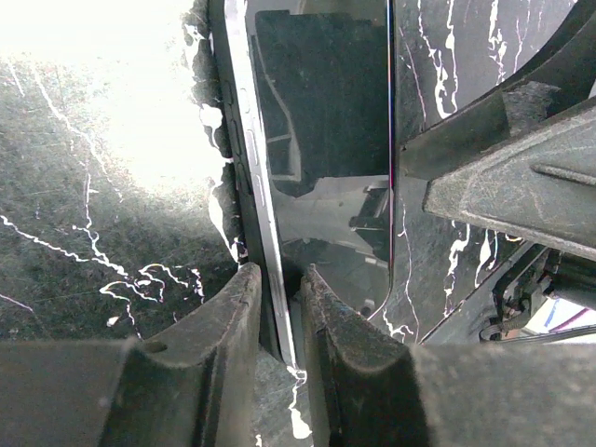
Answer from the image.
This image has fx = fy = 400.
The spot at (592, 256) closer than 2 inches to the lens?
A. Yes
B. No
B. No
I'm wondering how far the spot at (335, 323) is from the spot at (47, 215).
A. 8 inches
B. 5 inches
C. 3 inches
C. 3 inches
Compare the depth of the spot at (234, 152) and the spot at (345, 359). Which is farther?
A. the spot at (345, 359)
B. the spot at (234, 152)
B. the spot at (234, 152)
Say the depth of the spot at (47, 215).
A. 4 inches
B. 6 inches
A. 4 inches
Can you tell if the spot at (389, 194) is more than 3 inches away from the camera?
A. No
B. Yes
B. Yes
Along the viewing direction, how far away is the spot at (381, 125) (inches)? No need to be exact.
6 inches
